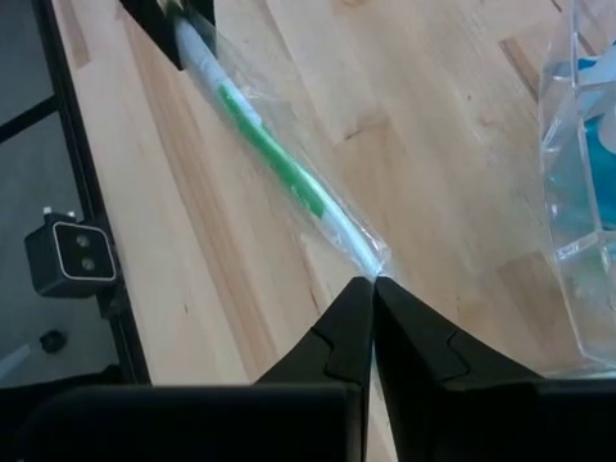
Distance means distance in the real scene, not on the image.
Point (x=86, y=185) and point (x=316, y=35) are 222 mm apart.
As for point (x=16, y=259) and point (x=611, y=107), the farther away is point (x=16, y=259).
The camera sees point (x=122, y=85) at a depth of 367 mm.
Relative to the camera, point (x=282, y=103) sits at a depth of 315 mm.
How much farther point (x=316, y=35) is than point (x=512, y=318) from the camera: 78 mm.
